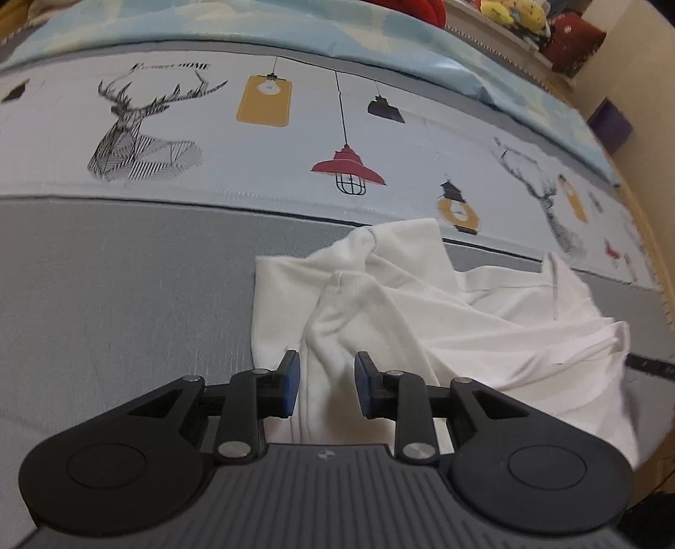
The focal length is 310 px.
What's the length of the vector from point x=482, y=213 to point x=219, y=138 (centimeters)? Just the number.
32.5

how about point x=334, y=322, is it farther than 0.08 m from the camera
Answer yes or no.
yes

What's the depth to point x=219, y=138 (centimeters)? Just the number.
29.1

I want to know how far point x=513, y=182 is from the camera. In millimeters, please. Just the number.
433

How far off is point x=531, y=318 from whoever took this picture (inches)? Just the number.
11.7

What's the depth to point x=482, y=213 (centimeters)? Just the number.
36.3

